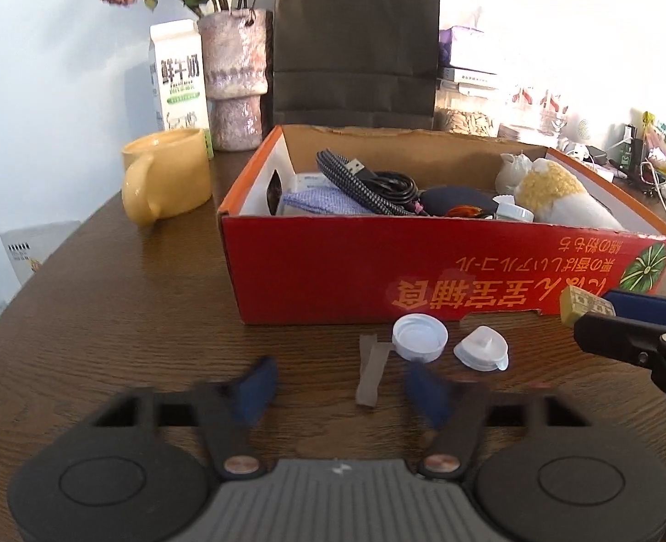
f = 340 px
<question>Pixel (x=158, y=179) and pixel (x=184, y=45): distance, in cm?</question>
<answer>25.9 cm.</answer>
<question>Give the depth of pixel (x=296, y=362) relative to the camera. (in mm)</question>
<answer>175 mm.</answer>
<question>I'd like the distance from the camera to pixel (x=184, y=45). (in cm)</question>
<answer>38.3 cm.</answer>
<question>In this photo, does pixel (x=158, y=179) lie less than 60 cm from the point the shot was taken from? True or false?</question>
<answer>True.</answer>
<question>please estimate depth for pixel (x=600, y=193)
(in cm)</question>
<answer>26.0 cm.</answer>
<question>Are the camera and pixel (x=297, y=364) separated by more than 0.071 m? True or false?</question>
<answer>True.</answer>
